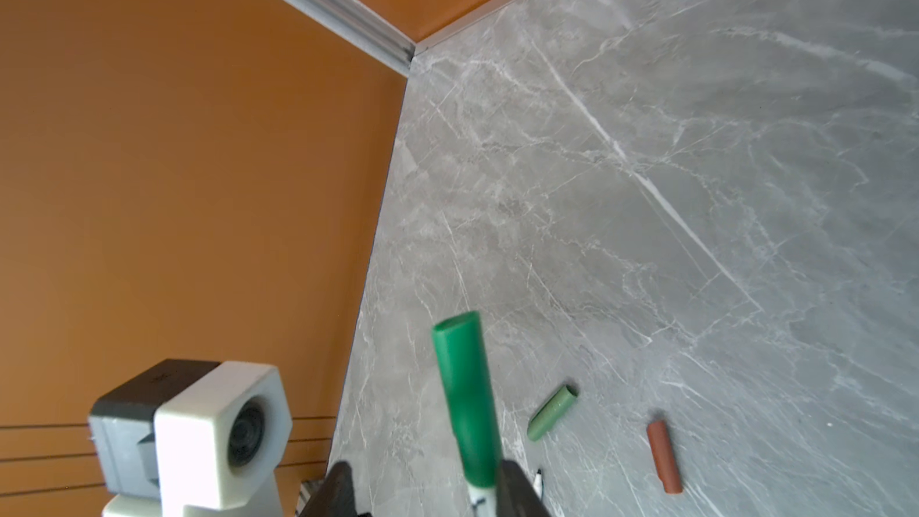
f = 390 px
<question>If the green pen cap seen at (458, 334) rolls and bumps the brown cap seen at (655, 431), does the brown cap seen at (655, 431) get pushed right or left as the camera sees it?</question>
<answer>right</answer>
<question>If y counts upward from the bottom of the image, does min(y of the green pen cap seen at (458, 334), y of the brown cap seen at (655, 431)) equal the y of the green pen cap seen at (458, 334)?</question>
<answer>no</answer>
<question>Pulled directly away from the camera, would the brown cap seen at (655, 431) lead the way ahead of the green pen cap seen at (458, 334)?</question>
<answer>yes</answer>
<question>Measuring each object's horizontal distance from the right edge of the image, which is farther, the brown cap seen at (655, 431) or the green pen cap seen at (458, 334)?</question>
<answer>the green pen cap</answer>
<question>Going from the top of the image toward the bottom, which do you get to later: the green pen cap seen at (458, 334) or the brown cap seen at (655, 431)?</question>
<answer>the brown cap</answer>
